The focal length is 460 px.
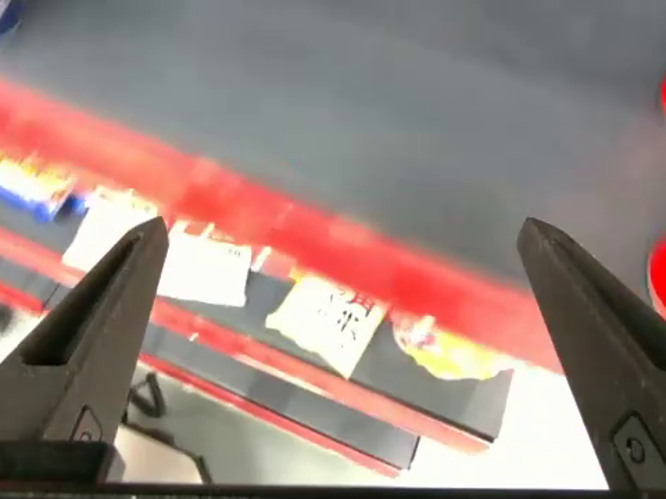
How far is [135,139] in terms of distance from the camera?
0.229 metres

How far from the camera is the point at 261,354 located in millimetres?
628

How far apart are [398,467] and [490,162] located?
2.792 feet

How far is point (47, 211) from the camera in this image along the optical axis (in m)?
0.634

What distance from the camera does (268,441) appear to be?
3.307 feet

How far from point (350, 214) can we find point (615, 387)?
149 millimetres

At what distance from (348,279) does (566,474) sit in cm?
110.4

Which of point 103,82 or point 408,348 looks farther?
point 408,348

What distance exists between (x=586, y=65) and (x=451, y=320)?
186 millimetres

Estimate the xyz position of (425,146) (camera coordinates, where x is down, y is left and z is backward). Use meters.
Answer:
(-0.055, -0.050, -0.249)

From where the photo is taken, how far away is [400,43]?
0.927ft

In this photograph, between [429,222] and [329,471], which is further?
[329,471]

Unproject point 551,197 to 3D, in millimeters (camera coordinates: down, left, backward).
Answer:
(-27, -113, -243)

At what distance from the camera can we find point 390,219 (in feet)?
0.739

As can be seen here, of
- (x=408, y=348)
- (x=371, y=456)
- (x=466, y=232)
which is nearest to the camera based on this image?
(x=466, y=232)

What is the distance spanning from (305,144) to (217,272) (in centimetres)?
41.9

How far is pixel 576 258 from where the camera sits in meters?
0.108

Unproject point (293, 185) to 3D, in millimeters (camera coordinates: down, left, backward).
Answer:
(-32, 19, -227)

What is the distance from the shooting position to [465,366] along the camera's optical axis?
1.879 feet

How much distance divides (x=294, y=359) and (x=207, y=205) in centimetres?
41.4

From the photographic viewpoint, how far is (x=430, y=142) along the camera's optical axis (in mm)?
250

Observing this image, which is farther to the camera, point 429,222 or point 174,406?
point 174,406

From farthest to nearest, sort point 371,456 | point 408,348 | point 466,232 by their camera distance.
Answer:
point 371,456, point 408,348, point 466,232
